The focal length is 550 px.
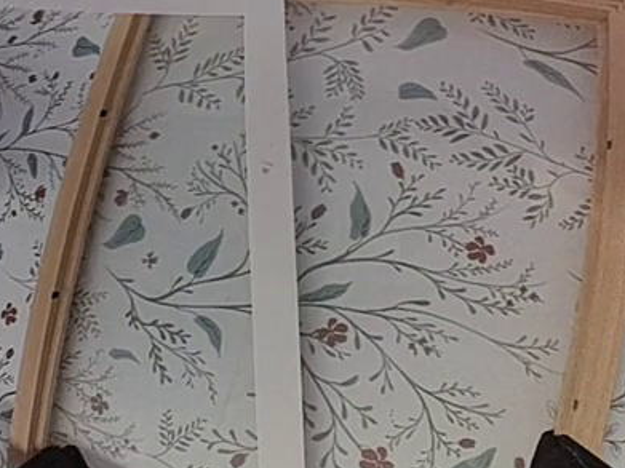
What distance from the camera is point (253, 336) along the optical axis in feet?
1.003

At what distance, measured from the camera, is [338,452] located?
0.282 m

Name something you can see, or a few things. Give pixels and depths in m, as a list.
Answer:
- white cloth [424, 189]: 0.295 m

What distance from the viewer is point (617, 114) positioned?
248 millimetres

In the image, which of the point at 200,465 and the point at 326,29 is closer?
the point at 200,465

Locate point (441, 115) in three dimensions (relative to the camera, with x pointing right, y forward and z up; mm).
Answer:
(74, 299, 67)

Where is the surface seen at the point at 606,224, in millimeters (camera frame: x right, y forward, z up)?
(145, 242, 3)

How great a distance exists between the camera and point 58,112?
378 mm

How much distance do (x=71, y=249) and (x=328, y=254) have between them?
0.546 feet

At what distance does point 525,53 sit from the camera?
0.291 meters

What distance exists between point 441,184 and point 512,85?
72mm

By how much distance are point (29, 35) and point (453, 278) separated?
394 millimetres

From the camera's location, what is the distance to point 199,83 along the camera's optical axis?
347 millimetres

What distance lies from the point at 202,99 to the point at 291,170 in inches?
3.23

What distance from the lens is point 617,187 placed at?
243 mm

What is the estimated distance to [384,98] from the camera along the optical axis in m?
0.310

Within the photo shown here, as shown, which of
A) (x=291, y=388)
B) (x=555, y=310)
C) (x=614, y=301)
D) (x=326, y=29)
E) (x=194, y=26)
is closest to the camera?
(x=614, y=301)

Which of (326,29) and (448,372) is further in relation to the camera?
(326,29)
